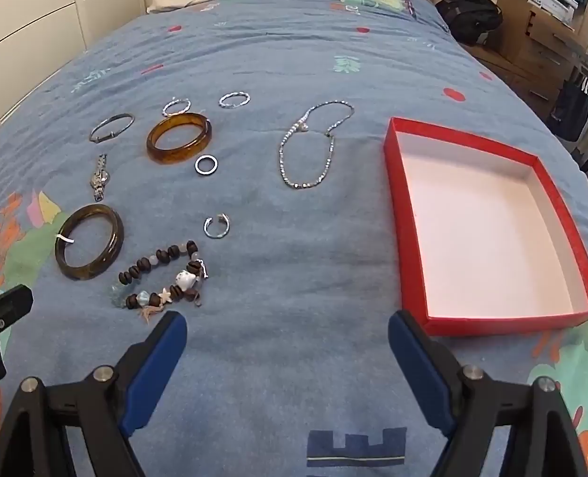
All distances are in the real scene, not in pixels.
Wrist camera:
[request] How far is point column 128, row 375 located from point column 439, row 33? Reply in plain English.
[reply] Around 129.3 centimeters, point to point.
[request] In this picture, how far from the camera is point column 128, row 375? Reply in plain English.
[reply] Estimated at 6.7 centimeters.
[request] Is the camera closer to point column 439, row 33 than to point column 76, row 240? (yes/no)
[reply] no
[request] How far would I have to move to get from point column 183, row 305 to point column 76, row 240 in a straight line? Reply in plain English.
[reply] Estimated: 13.5 centimeters.
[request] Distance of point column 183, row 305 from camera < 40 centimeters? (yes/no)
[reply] yes
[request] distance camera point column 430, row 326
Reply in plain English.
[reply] Somewhere near 15.1 centimeters.
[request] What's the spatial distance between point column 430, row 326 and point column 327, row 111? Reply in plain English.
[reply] Roughly 26.9 centimeters in a straight line.
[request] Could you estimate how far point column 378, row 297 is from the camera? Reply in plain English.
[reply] Close to 19.0 centimeters.
